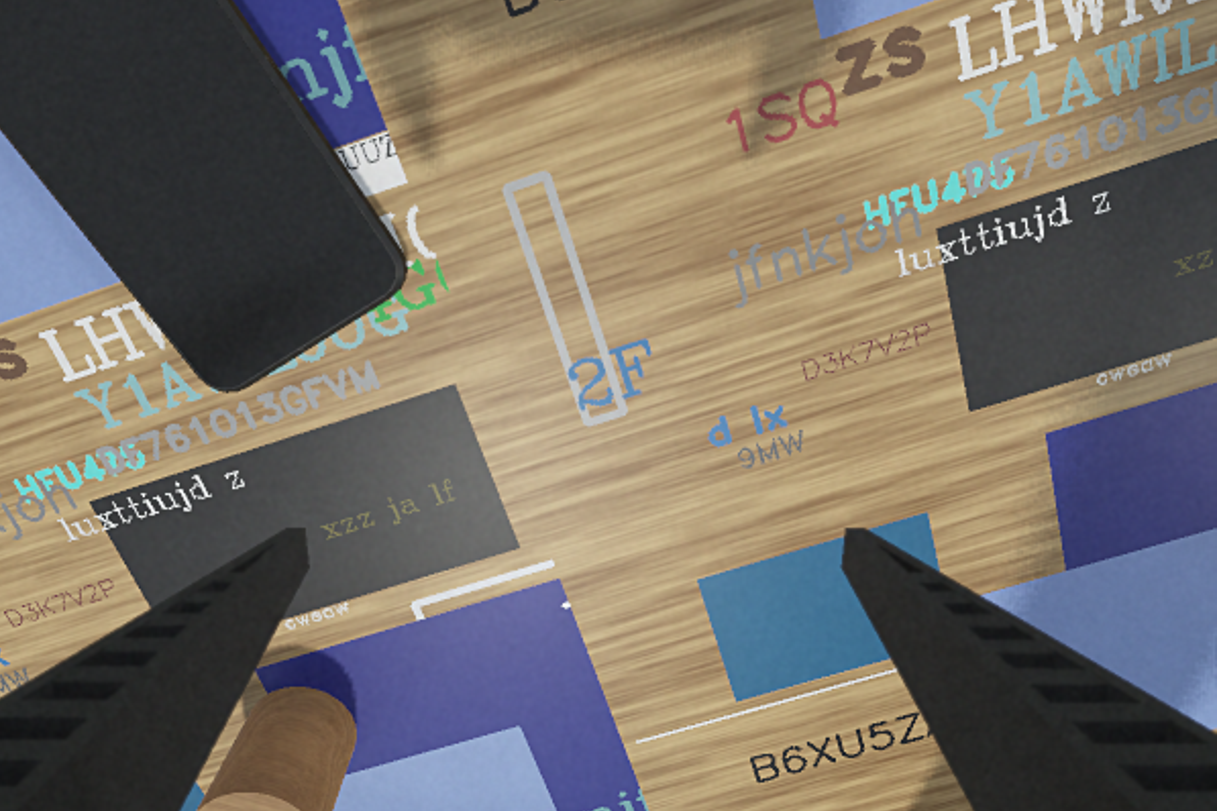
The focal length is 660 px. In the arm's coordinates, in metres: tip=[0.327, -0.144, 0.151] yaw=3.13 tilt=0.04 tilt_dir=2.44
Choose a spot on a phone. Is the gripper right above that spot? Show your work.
Phone: at (143, 102)
Going straight down, the gripper lands at: (563, 348)
Error right in the image ≈ -0.114 m
Error up in the image ≈ 0.073 m
Image right, in the arm's axes = (cos(yaw), sin(yaw)) = (cos(3.13), sin(3.13)) = (-1.000, 0.012)
Image up, in the arm's axes = (-sin(yaw), cos(yaw)) = (-0.012, -1.000)
Move = error right × image right + error up × image up = -0.114 × (-1.000, 0.012) + 0.073 × (-0.012, -1.000) = (0.113, -0.074) m
Target = tip + move = (0.327, -0.144) + (0.113, -0.074) = (0.440, -0.218) m
Distance to move = √(0.113² + (-0.074)²) = 0.135 m
Lined up (within 0.02 m)? 0.135 ≥ 0.02, so no
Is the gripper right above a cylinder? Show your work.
Cylinder: at (284, 763)
Going straight down, the gripper lands at: (563, 348)
Error right in the image ≈ -0.090 m
Error up in the image ≈ -0.127 m
Image right, in the arm's axes = (cos(yaw), sin(yaw)) = (cos(3.13), sin(3.13)) = (-1.000, 0.012)
Image up, in the arm's axes = (-sin(yaw), cos(yaw)) = (-0.012, -1.000)
Move = error right × image right + error up × image up = -0.090 × (-1.000, 0.012) + (-0.127) × (-0.012, -1.000) = (0.092, 0.126) m
Target = tip + move = (0.327, -0.144) + (0.092, 0.126) = (0.419, -0.018) m
Distance to move = √(0.092² + 0.126²) = 0.156 m
Lined up (within 0.02 m)? 0.156 ≥ 0.02, so no
